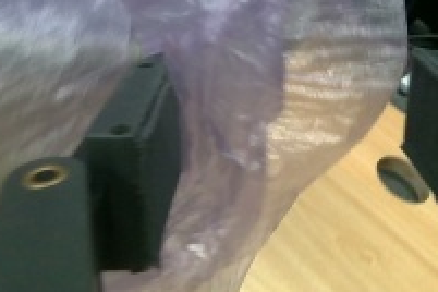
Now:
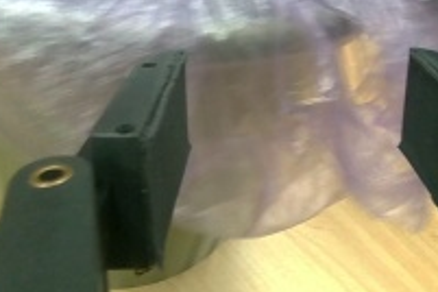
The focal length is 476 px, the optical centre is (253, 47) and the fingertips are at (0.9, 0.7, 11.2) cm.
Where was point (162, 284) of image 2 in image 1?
out of view
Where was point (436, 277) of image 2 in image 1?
out of view
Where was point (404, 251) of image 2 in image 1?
[334, 275]
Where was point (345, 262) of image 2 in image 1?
[276, 288]
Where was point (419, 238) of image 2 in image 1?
[348, 261]
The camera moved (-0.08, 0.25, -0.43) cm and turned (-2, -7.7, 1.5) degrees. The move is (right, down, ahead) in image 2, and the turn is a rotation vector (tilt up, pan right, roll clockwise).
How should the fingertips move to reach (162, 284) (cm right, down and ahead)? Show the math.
In image 1: out of view, so can't triangulate
Estimated depth: about 26.3 cm
Right of the camera = (x - centre x) * depth / focal length = (162 - 253) * 26.3 / 476 = -5.0 cm
Down from the camera = (y - centre y) * depth / focal length = (284 - 47) * 26.3 / 476 = 13.1 cm
Offset = (right, down, depth) - fingertips = (-5.0, 13.1, 26.3) - (0.9, 0.7, 11.2) = (-5.9, 12.4, 15.1) cm
Is that point where the fingertips would close? no
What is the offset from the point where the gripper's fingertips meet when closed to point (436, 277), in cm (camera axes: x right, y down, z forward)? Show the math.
In image 1: out of view, so can't triangulate
Estimated depth: about 30.3 cm
Right of the camera: about 11.8 cm
Down from the camera: about 14.8 cm
Offset = (right, down, depth) - fingertips = (11.8, 14.8, 30.3) - (0.9, 0.7, 11.2) = (10.9, 14.1, 19.1) cm
Is that point where the fingertips would close? no
